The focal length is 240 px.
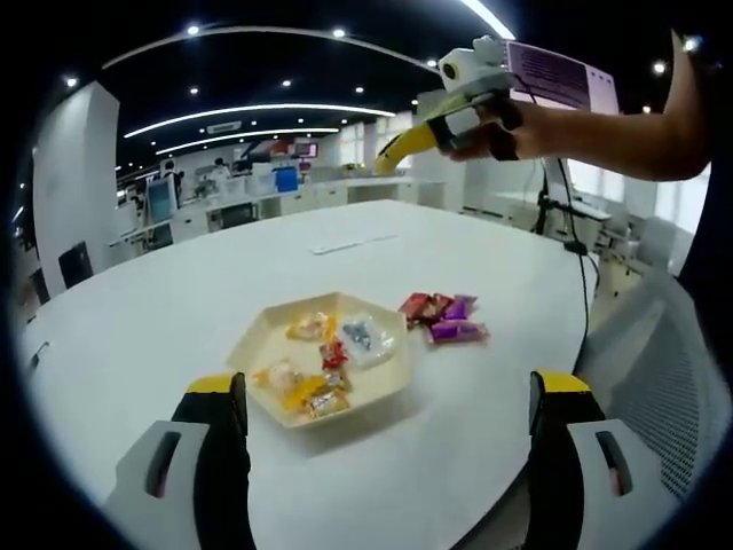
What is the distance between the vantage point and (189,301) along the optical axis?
14.68 inches

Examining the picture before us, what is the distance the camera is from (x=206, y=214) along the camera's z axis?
1795 mm

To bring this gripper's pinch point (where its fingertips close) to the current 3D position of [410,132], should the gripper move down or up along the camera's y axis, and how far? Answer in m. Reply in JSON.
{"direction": "up", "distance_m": 0.185}

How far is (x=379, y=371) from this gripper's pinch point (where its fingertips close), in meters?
0.14

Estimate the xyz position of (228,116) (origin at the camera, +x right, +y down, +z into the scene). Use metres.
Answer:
(-3.677, -3.739, 3.974)

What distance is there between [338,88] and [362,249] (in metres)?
5.14

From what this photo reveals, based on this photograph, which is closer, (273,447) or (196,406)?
(196,406)

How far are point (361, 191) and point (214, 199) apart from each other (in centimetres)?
206.6

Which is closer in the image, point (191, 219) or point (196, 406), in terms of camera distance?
point (196, 406)

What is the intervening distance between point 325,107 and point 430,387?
6.15 m

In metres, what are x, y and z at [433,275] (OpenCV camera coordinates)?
(0.105, 0.005, 0.491)

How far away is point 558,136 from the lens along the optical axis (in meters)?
0.19

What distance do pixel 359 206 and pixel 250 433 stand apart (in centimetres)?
119.3

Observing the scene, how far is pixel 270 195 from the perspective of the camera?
218.6 centimetres

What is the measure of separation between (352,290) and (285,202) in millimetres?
2235

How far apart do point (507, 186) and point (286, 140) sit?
570.8 cm

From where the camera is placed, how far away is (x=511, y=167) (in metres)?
4.03

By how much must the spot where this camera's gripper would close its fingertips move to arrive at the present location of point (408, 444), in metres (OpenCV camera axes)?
(0.026, 0.103, 0.052)

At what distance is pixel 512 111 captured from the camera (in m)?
0.18

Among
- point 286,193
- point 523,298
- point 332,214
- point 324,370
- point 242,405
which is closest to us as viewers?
point 242,405

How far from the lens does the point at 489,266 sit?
533mm

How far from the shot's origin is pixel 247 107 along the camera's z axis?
12.075 ft

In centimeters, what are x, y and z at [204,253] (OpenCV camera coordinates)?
(-58.6, -6.3, 63.7)

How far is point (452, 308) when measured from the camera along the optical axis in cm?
34.9

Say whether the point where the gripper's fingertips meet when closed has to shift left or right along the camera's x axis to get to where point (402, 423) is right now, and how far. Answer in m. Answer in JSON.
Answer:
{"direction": "right", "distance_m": 0.022}

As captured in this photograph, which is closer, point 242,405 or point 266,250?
point 242,405

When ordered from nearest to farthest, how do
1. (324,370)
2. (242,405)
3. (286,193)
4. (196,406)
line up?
(196,406) → (242,405) → (324,370) → (286,193)
